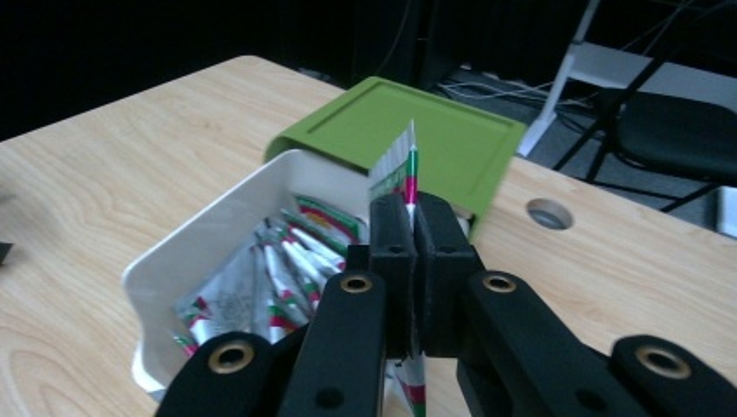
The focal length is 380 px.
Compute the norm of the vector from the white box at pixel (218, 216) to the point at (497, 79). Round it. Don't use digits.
Two hundred twenty-one centimetres
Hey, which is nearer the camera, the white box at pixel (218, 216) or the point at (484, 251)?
The white box at pixel (218, 216)
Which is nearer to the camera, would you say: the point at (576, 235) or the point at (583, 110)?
The point at (576, 235)
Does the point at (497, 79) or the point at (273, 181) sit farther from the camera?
The point at (497, 79)
